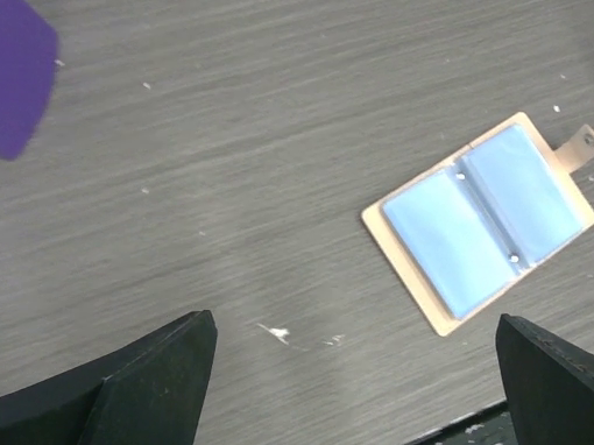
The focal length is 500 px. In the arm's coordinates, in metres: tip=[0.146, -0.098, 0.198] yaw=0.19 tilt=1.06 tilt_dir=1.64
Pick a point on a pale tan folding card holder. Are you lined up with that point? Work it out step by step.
Pale tan folding card holder: pixel (564, 159)
Spot straight below the gripper: (299, 338)
Offset right in the image: about 0.199 m
Offset up in the image: about 0.137 m
Image right, in the arm's axes = (cos(yaw), sin(yaw)) = (cos(0.19), sin(0.19)) = (0.982, 0.189)
Image up, in the arm's axes = (-sin(yaw), cos(yaw)) = (-0.189, 0.982)
Move = offset right * image right + offset up * image up = 0.199 * (0.982, 0.189) + 0.137 * (-0.189, 0.982) = (0.170, 0.172) m
Goal = tip + move = (0.146, -0.098) + (0.170, 0.172) = (0.316, 0.074) m
Length of the move = sqrt(0.170^2 + 0.172^2) = 0.242 m
Lined up (within 0.02 m)? 0.242 >= 0.02, so no
